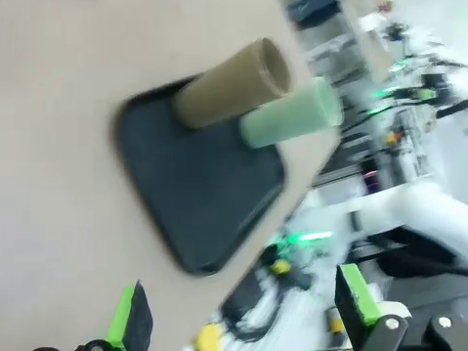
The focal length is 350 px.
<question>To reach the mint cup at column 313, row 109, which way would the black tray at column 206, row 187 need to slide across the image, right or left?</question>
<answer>right</answer>
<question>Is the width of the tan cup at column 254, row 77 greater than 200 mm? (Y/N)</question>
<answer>N</answer>
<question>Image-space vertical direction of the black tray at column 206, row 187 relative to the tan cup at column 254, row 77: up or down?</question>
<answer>down</answer>
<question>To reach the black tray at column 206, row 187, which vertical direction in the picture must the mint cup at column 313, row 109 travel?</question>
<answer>down</answer>
